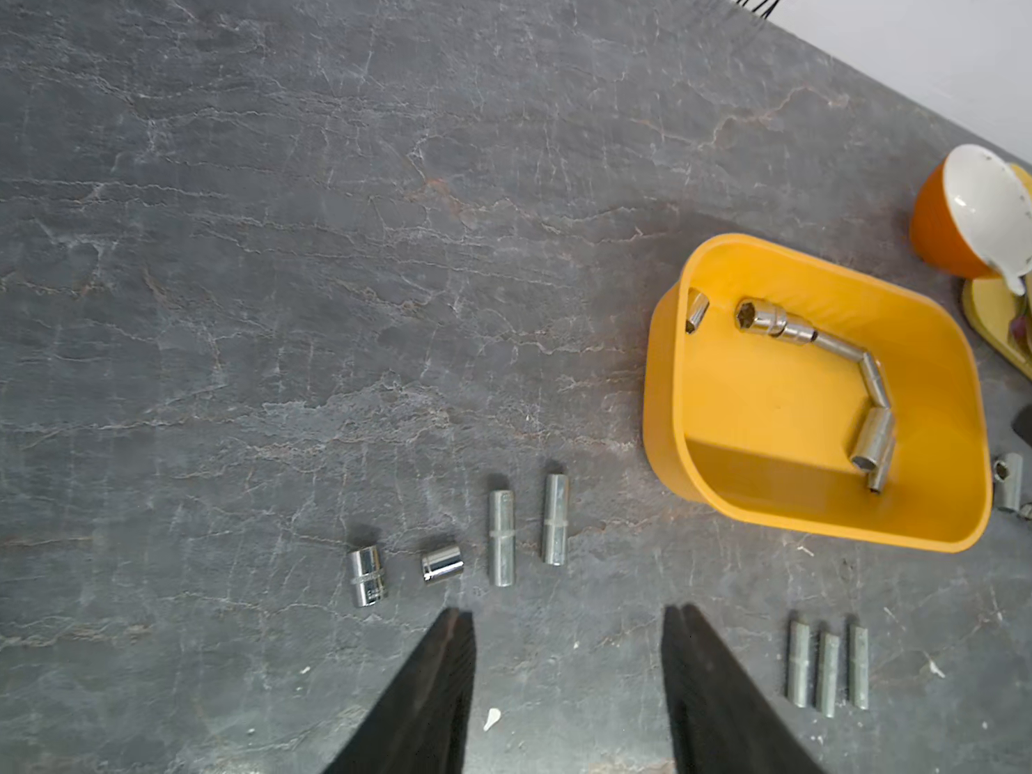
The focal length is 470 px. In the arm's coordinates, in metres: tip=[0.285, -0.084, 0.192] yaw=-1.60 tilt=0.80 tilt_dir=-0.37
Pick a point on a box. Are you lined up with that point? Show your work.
Box: pixel (771, 409)
Where the gripper would land if it went straight down: (459, 545)
Offset right in the picture ≈ 0.224 m
Offset up in the picture ≈ 0.084 m
Picture right, in the arm's axes = (cos(yaw), sin(yaw)) = (cos(-1.60), sin(-1.60)) = (-0.029, -1.000)
Picture up, in the arm's axes = (-sin(yaw), cos(yaw)) = (1.000, -0.029)
Move = offset right · picture right + offset up · picture up = 0.224 · (-0.029, -1.000) + 0.084 · (1.000, -0.029) = (0.078, -0.226) m
New position = tip + move = (0.285, -0.084) + (0.078, -0.226) = (0.363, -0.310) m
Length of the move = √(0.078² + (-0.226)²) = 0.239 m
Lined up (within 0.02 m)? 0.239 ≥ 0.02, so no
